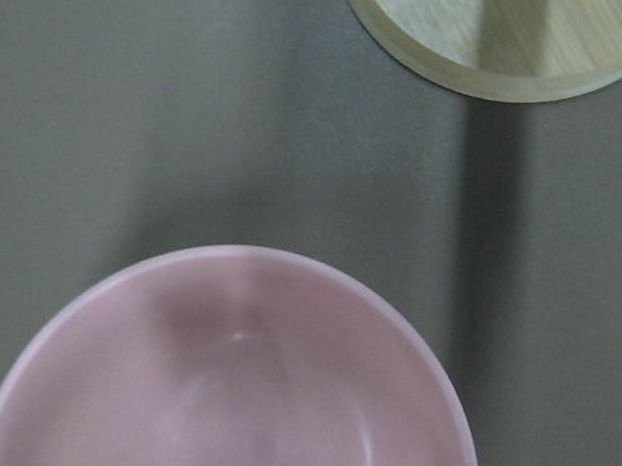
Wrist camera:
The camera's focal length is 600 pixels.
Q1. Which object has the greater depth, the point at (247, 445) or the point at (185, 12)? Answer in a sentence.
A1. Measured from the camera, the farther of the point at (247, 445) and the point at (185, 12) is the point at (185, 12).

Q2. For this image, determine the depth of the point at (453, 143). Give it in inches. Answer in a sentence.
A2. The depth of the point at (453, 143) is 9.1 in.

Q3. Please determine how far apart the point at (185, 12) and the point at (158, 206) are. Give it in inches. Reply in plain English.
A3. Straight-line distance, the point at (185, 12) to the point at (158, 206): 3.2 in.

